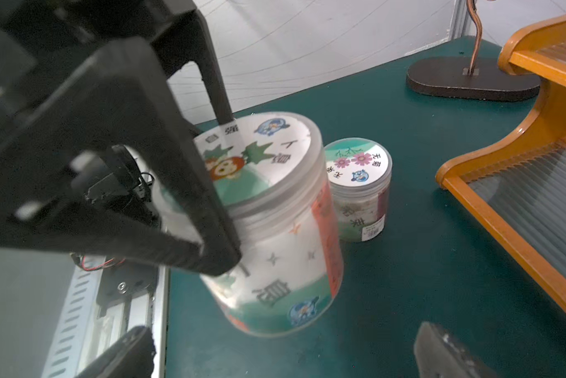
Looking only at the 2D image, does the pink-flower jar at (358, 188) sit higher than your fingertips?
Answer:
yes
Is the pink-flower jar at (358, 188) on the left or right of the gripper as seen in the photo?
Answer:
right
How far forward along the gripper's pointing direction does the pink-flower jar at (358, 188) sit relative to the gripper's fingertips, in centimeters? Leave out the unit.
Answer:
19.5
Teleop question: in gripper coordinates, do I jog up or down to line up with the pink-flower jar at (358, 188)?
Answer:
down
